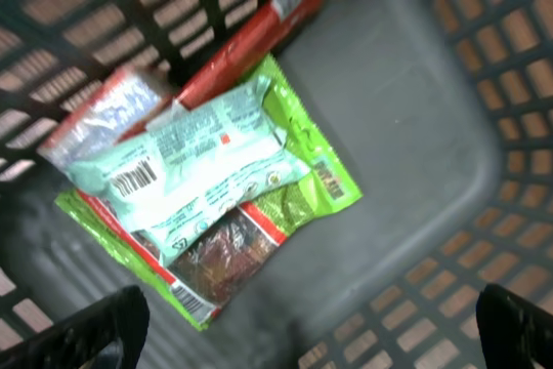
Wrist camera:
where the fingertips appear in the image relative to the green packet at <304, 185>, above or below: below
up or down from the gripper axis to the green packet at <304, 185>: down
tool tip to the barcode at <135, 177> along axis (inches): 3.9
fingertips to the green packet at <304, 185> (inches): 6.5
